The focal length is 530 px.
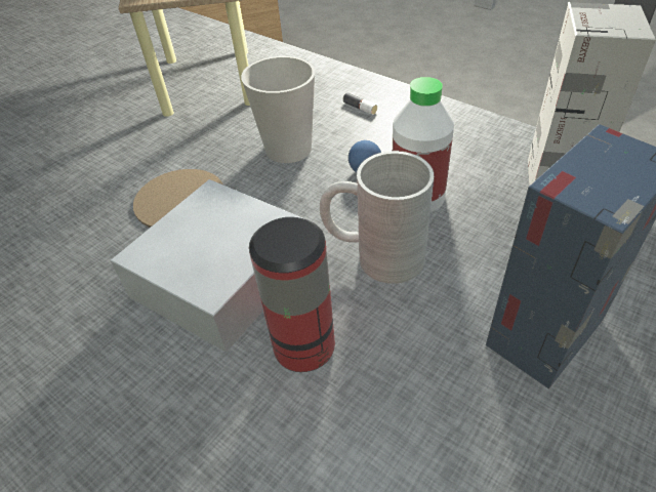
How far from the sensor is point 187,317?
46.3 cm

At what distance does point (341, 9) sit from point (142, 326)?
226.3 centimetres

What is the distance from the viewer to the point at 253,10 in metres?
1.99

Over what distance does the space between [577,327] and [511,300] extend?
5.1cm

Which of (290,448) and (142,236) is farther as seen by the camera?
(142,236)

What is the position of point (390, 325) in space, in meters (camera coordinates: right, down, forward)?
(0.055, 0.071, 0.474)

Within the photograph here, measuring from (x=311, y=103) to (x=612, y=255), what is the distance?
0.39 meters

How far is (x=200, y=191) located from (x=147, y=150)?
7.45 inches

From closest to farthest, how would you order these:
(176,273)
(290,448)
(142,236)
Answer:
(290,448) → (176,273) → (142,236)

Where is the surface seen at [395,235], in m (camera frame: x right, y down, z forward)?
(0.058, -0.009, 0.460)

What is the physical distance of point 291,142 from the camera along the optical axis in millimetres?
623

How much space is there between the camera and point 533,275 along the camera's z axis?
36.4 centimetres

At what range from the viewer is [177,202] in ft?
1.98

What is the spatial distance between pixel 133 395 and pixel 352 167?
0.33m

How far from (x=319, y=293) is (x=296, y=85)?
1.118 ft

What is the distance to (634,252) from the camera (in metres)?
0.38

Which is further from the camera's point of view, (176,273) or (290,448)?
(176,273)

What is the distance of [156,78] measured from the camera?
0.69 m

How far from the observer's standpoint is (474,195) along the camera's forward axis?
588 millimetres

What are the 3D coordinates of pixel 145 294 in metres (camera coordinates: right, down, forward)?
(-0.163, 0.043, 0.485)

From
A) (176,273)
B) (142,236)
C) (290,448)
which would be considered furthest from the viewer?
(142,236)

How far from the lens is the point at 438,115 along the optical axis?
502 mm
